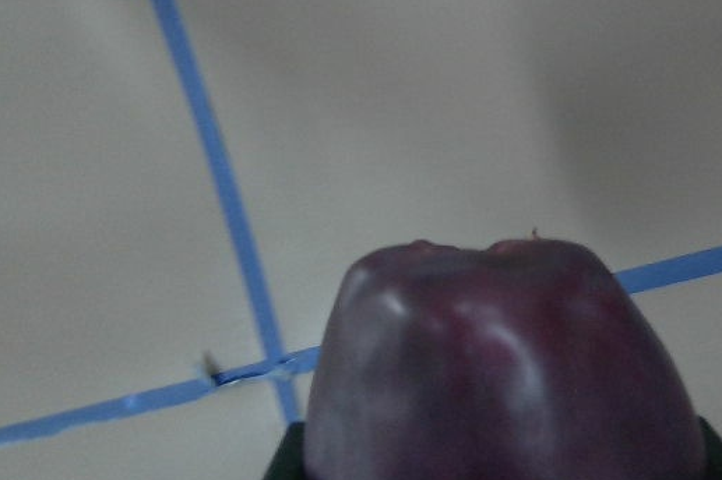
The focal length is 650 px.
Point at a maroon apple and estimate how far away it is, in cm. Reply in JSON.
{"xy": [500, 399], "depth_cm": 12.7}
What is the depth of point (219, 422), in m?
0.29
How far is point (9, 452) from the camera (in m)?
0.32
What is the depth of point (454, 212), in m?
0.26
